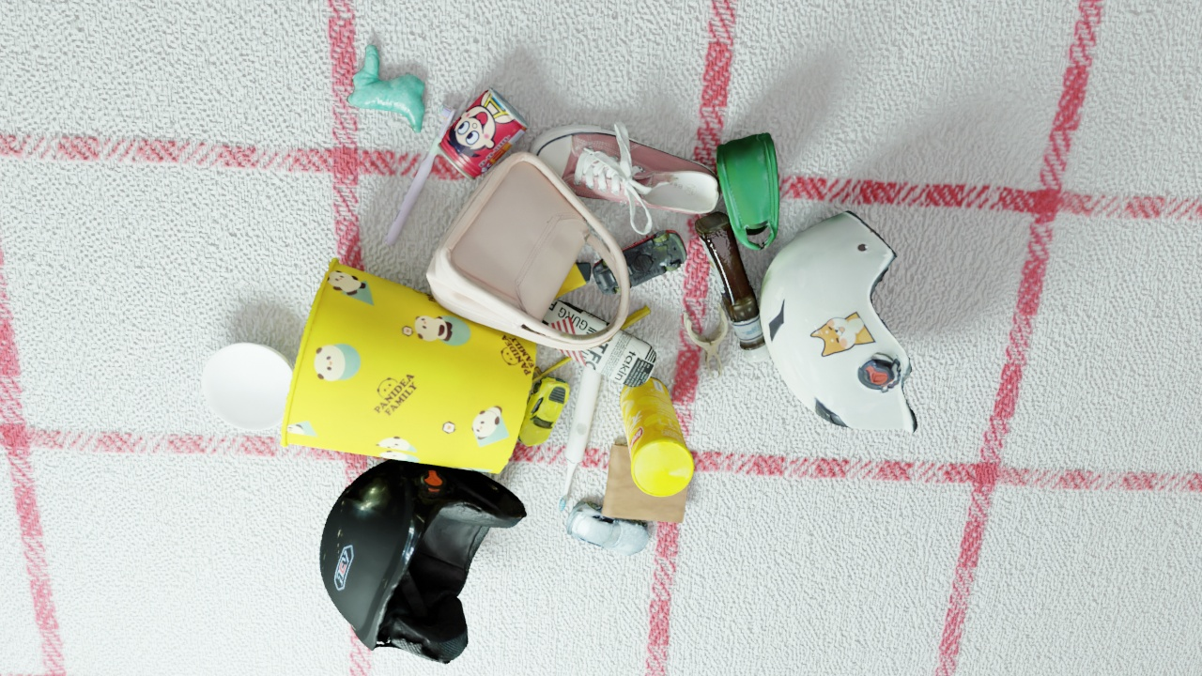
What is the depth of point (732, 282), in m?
1.061
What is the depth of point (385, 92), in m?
1.003
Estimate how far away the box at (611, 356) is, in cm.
109.8
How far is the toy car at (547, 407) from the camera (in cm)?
114.5
